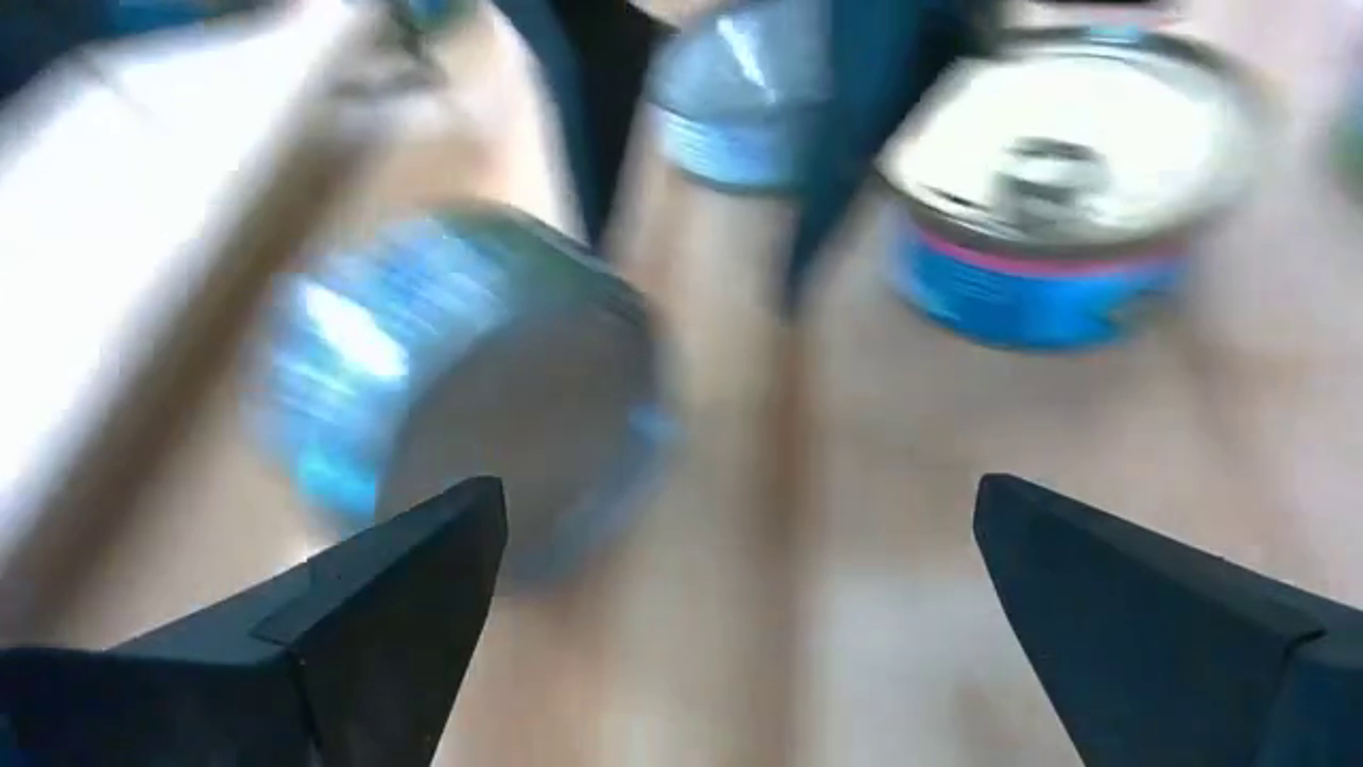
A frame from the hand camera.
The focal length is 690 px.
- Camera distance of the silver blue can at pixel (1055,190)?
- ~15.7 cm
